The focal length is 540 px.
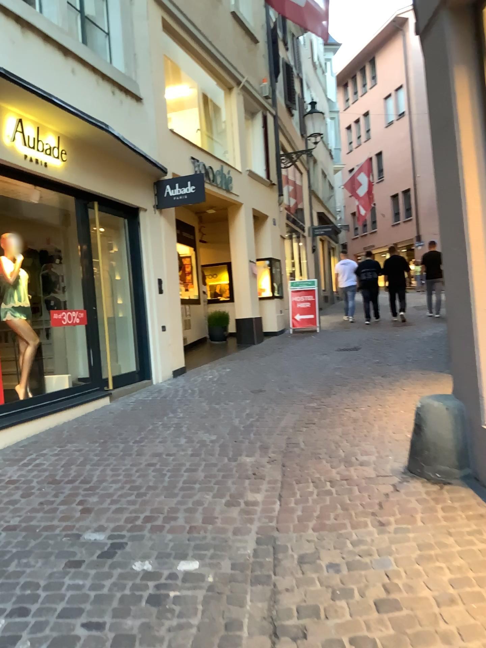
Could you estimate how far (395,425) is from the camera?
13.7 feet

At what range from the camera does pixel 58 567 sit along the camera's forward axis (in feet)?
8.09

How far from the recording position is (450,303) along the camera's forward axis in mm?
3182

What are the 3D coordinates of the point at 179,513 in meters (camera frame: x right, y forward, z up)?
(-0.34, 2.98, -1.08)

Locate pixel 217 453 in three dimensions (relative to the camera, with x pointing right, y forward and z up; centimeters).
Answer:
(-18, 393, -99)

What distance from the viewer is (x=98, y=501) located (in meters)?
3.20

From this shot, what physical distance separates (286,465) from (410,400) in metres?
1.76

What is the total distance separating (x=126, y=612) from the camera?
209 centimetres

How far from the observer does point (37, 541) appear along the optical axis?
273cm

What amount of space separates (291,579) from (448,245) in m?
1.96

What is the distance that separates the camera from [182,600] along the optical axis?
2166 mm

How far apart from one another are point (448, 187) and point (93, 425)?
3.52 m

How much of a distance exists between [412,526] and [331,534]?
0.39m

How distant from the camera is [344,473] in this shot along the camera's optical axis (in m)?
3.35

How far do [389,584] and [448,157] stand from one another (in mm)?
2181

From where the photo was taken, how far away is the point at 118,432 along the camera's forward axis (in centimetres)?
457

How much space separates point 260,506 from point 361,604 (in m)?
1.02

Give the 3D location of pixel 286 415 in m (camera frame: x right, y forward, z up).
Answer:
(0.39, 4.81, -0.87)
